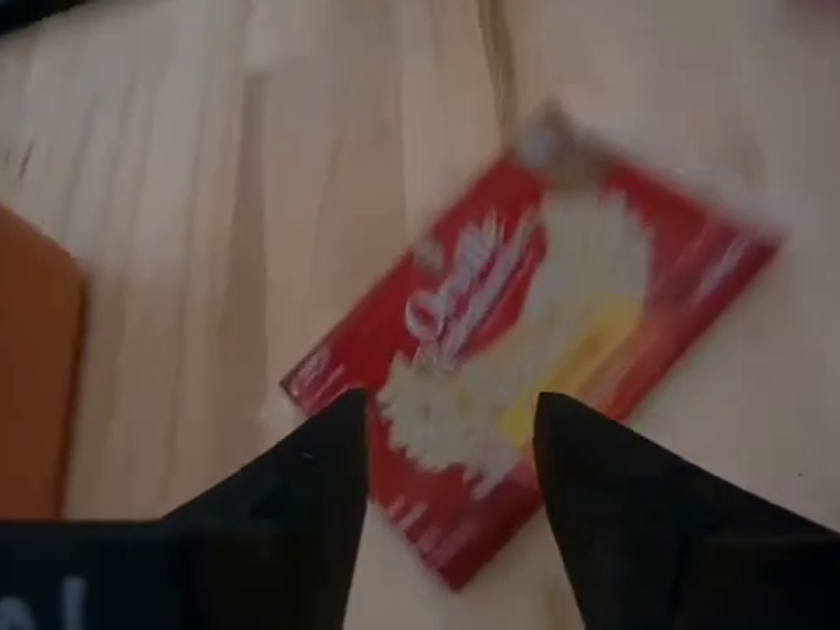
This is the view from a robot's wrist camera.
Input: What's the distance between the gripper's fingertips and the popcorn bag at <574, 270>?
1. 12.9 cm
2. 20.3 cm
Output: 1
